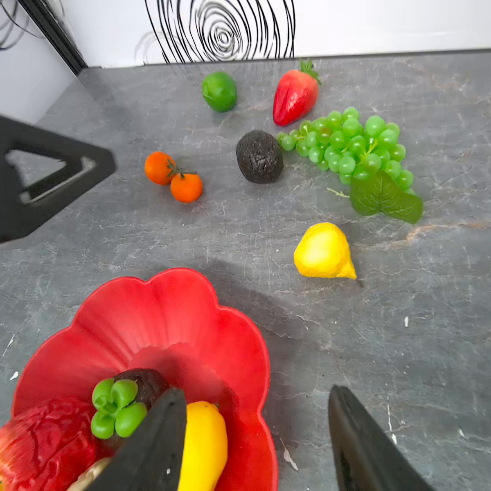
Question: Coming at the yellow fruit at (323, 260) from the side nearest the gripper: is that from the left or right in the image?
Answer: left

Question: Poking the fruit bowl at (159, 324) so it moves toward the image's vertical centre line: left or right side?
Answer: left

